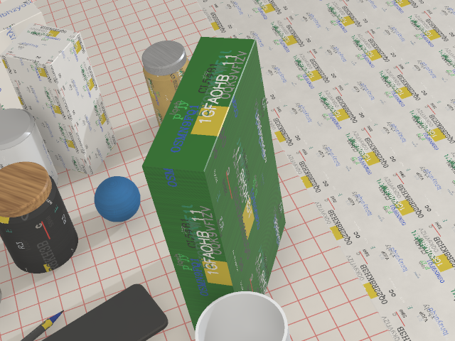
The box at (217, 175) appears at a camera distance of 30 inches.
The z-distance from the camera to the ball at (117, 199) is 41 inches.
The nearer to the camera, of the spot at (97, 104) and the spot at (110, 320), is the spot at (110, 320).
